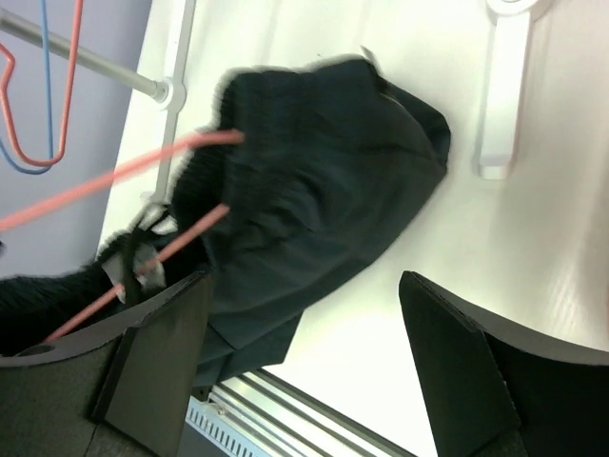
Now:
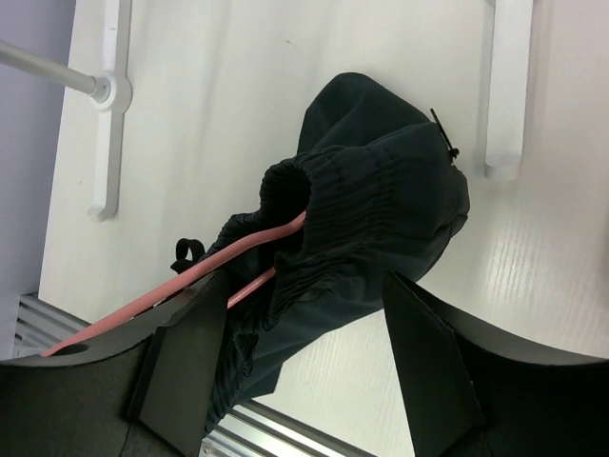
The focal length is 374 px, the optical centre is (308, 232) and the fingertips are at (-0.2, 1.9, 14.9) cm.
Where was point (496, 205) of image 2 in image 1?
[487, 201]
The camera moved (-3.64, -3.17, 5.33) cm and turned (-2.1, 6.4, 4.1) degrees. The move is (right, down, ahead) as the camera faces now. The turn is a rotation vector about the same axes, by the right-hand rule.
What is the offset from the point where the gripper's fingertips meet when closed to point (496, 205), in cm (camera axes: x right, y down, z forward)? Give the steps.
In image 1: (487, 201)
Lens distortion: small
With the camera's turn undone = (487, 201) rotated by (2.1, -6.4, -4.1) degrees = (436, 178)
Shift in x = 436 - 496 = -60 px
Pixels from centre = 436 - 308 = 128 px
Depth = (focal length * move right - pixels from centre * move ahead) / shift = (374 * (-3.64) - 128 * 5.33) / (-60) = (-1361.36 - 682.24) / (-60) = -2043.6 / (-60) = 34.1 cm
Right of the camera = (x - centre x) * depth / focal length = (496 - 308) * 34.1 / 374 = 17.1 cm
Down from the camera = (y - centre y) * depth / focal length = (205 - 232) * 34.1 / 374 = -2.5 cm
Offset = (right, down, depth) - fingertips = (17.1, -2.5, 34.1) - (-0.2, 1.9, 14.9) = (17.3, -4.4, 19.2) cm
Between the fingers? no
